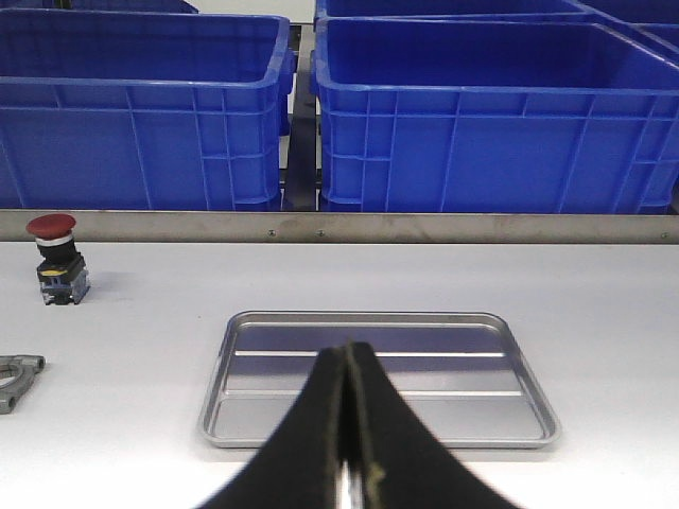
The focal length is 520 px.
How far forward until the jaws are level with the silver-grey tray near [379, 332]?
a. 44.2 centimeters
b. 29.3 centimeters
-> b
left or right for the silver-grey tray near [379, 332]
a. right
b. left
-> a
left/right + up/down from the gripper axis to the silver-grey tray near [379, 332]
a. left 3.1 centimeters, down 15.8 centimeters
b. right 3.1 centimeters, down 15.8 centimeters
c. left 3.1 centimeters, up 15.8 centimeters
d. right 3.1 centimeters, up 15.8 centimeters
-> b
